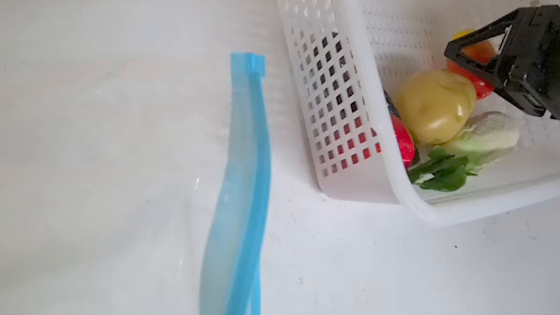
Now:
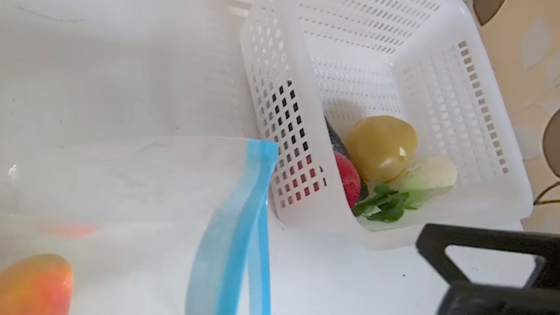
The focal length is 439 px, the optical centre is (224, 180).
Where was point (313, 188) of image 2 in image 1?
[362, 155]
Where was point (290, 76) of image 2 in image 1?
[336, 26]
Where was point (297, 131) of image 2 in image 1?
[344, 90]
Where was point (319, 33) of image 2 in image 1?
out of view
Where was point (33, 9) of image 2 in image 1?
out of view
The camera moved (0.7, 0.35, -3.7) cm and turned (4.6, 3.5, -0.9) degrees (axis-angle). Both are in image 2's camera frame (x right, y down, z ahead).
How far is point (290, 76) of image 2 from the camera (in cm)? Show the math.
In image 1: (336, 26)
Lens distortion: small, but non-square pixels can throw off triangulation
Depth by eye ≈ 35.6 cm
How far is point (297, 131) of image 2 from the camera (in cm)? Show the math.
In image 1: (344, 90)
Lens distortion: small, but non-square pixels can throw off triangulation
Depth by eye ≈ 35.1 cm
